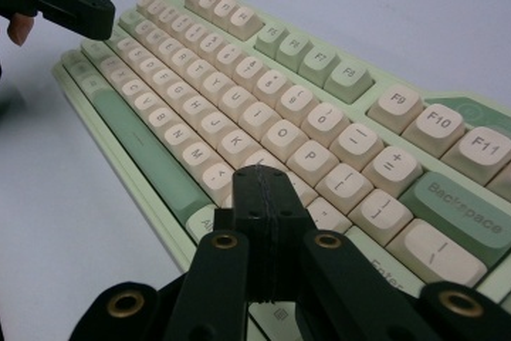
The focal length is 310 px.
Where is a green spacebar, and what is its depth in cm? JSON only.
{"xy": [178, 189], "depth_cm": 15.2}
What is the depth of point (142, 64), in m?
0.210
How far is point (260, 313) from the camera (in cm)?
10.7
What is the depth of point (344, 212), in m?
0.129
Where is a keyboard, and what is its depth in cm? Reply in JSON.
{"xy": [212, 93], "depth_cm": 18.0}
